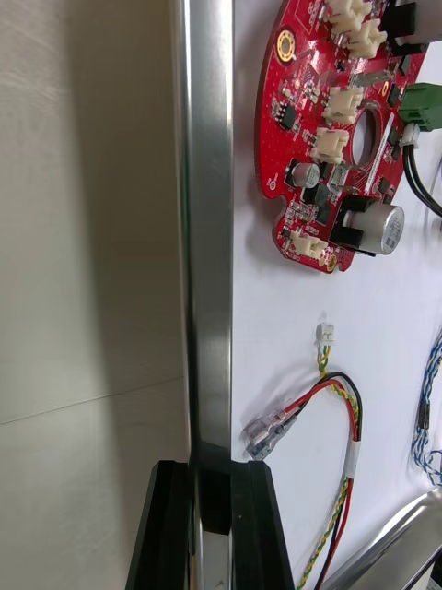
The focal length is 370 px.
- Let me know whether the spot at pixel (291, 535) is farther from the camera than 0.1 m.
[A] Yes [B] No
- [A] Yes
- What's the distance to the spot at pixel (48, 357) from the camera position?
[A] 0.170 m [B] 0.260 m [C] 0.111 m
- [C] 0.111 m
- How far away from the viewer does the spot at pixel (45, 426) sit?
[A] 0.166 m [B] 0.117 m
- [B] 0.117 m
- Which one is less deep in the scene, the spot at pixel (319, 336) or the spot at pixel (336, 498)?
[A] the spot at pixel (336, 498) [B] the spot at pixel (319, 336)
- [B] the spot at pixel (319, 336)
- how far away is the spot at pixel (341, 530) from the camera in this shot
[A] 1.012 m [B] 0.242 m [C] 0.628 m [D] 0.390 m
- [B] 0.242 m
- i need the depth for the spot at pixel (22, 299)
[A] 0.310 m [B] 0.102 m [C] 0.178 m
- [B] 0.102 m
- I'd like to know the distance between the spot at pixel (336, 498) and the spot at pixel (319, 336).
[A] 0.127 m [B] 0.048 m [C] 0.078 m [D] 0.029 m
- [A] 0.127 m
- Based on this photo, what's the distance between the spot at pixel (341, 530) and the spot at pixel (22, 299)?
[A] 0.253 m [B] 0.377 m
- [A] 0.253 m
